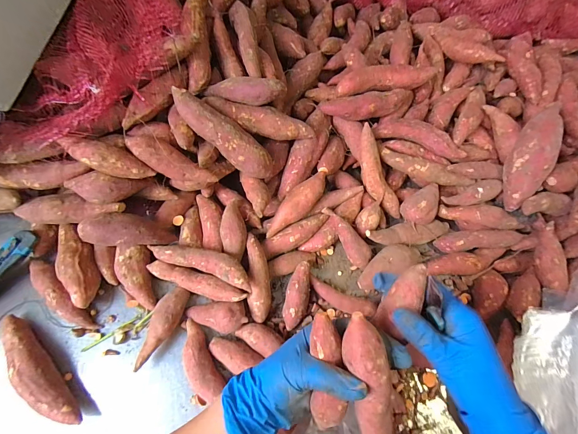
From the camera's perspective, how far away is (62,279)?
0.447m

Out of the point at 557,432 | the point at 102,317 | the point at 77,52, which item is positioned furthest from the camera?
the point at 102,317

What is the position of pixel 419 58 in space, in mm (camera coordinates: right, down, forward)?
(247, -299, 575)

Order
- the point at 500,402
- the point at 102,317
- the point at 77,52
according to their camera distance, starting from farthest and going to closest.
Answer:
the point at 102,317 → the point at 77,52 → the point at 500,402

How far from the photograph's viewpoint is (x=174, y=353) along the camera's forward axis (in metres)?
0.460

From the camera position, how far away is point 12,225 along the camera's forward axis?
21.70 inches

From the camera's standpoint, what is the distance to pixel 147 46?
1.393ft

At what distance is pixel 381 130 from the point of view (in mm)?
528

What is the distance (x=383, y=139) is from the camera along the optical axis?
55.5 centimetres

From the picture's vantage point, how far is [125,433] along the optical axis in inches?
16.61

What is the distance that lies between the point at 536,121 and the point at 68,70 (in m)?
0.700

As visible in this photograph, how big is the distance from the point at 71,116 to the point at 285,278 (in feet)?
1.274

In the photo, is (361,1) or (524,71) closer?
(524,71)

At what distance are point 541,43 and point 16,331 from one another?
113.3 centimetres

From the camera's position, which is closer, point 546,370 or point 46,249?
point 546,370

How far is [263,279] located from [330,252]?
5.19 inches

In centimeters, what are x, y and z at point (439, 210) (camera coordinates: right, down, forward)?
(25.7, -1.0, 51.9)

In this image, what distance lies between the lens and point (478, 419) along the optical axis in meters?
0.250

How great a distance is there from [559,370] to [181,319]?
0.515m

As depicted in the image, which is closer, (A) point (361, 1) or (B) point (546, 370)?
(B) point (546, 370)

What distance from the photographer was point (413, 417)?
16.87 inches

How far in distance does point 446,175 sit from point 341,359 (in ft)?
1.267

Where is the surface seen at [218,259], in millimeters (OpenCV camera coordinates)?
(-105, 63, 452)
